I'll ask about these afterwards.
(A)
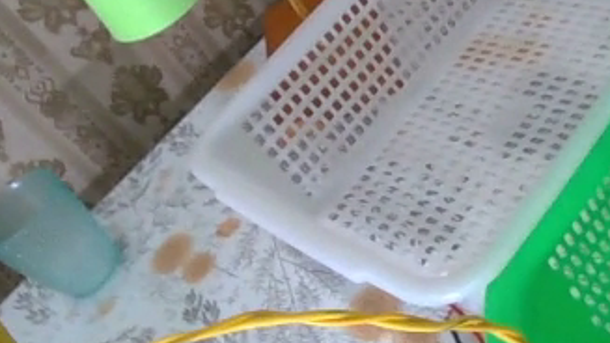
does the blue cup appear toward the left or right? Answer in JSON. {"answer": "left"}
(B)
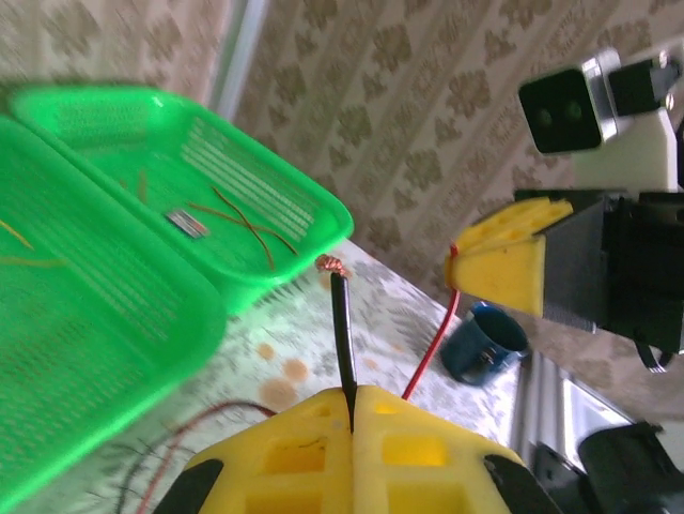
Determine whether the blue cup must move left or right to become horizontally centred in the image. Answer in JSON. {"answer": "left"}
